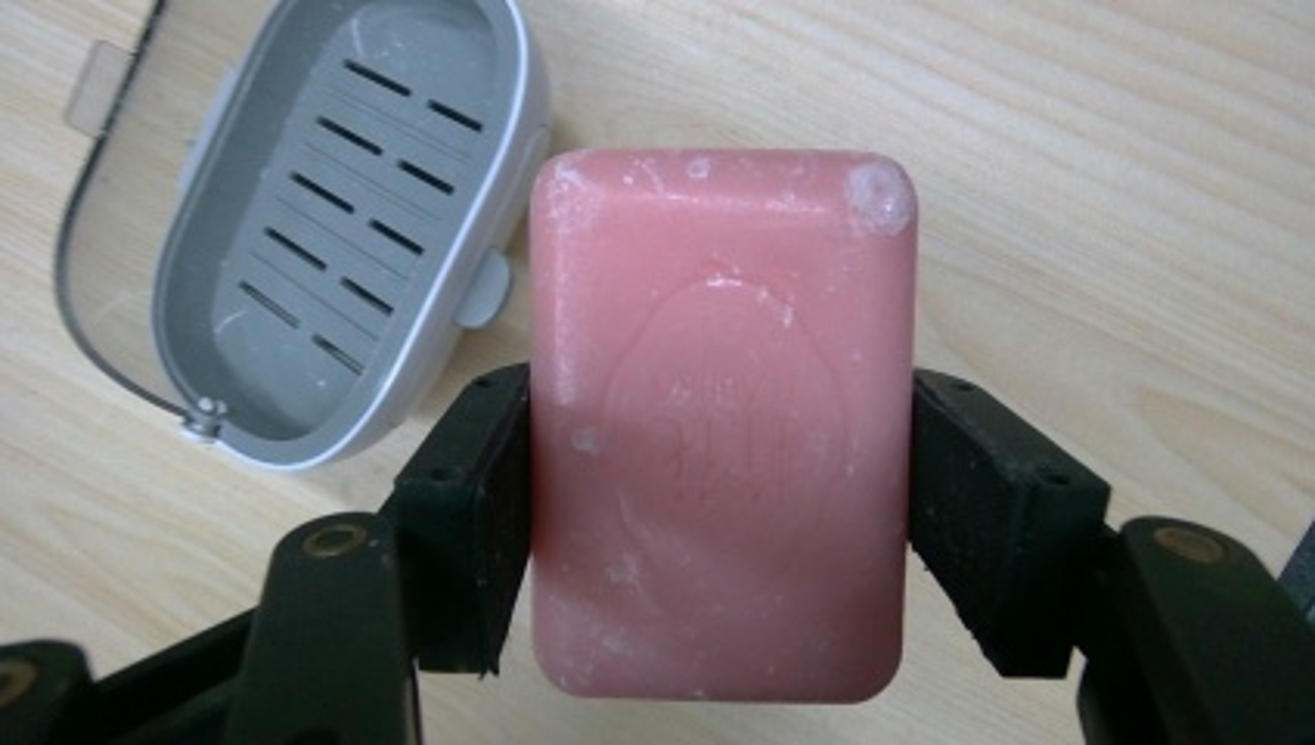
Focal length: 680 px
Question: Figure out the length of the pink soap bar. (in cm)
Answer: 6.9 cm

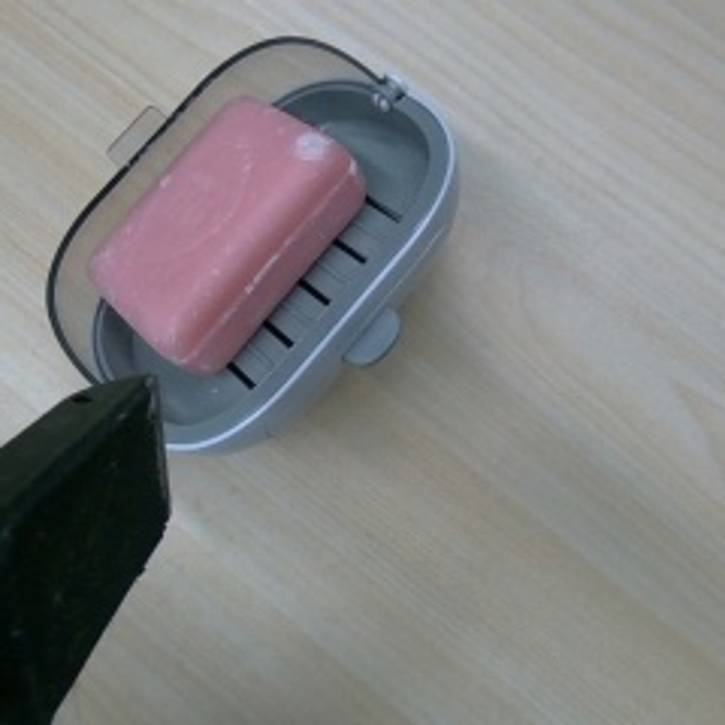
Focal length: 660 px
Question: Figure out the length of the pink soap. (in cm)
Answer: 7.4 cm

